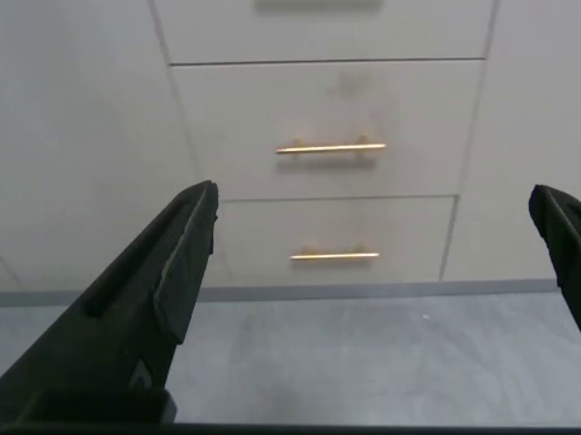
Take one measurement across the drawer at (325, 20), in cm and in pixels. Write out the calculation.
Actual size ≈ 39.8 cm
Endpoints: (160, 20), (487, 20)
Size in pixels = 487 - 160 = 327 px
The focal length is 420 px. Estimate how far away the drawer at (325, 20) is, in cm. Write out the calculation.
Distance = focal length · actual size / size in pixels = 420 · 39.8 / 327 = 51.1 cm
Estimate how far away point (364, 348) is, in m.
0.808
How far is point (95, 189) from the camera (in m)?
0.665
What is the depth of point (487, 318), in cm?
83.9
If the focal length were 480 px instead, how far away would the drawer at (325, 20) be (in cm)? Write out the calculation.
Distance = focal length · actual size / size in pixels = 480 · 39.8 / 327 = 58.4 cm
